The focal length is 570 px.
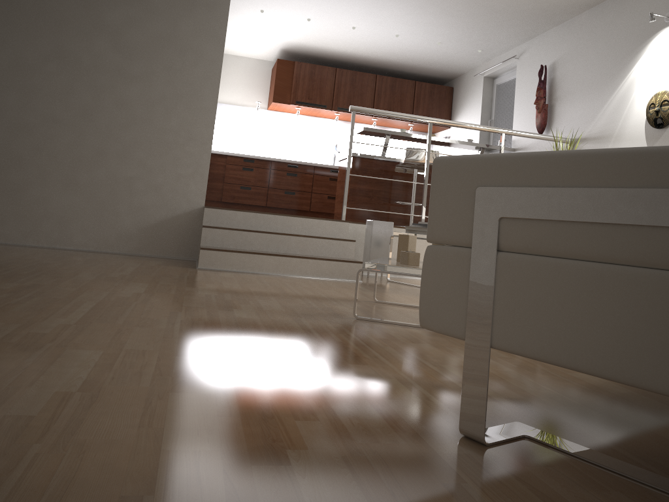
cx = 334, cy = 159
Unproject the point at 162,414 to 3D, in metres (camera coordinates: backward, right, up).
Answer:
(-1.10, -0.33, -0.49)

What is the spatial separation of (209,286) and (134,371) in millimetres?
1772

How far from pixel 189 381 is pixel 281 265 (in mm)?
2850

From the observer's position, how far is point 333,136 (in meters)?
8.86

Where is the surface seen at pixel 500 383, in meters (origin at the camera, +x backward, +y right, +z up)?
(-1.62, 0.47, -0.63)

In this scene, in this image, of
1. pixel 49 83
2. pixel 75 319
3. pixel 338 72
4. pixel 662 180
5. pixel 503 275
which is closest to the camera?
pixel 662 180

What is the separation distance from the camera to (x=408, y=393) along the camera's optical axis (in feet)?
4.65

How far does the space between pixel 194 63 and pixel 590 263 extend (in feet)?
14.3

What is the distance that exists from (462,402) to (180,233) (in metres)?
3.92

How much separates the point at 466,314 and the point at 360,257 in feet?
13.0

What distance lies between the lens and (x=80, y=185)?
15.1 feet

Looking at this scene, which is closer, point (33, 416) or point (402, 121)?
point (33, 416)

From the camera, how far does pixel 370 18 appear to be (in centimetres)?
659

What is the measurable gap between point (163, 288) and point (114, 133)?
2244 mm

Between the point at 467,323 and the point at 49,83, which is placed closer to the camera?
the point at 467,323

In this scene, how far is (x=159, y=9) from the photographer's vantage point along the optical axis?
487cm

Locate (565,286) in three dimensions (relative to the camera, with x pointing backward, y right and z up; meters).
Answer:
(-1.02, 0.41, -0.23)

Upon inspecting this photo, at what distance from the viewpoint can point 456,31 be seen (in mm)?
6725

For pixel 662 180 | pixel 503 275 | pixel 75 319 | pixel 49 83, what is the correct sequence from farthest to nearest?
pixel 49 83 → pixel 75 319 → pixel 503 275 → pixel 662 180

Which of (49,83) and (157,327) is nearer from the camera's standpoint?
(157,327)

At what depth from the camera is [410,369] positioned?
1673 millimetres

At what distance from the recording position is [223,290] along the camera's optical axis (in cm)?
302

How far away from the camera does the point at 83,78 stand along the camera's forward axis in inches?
184
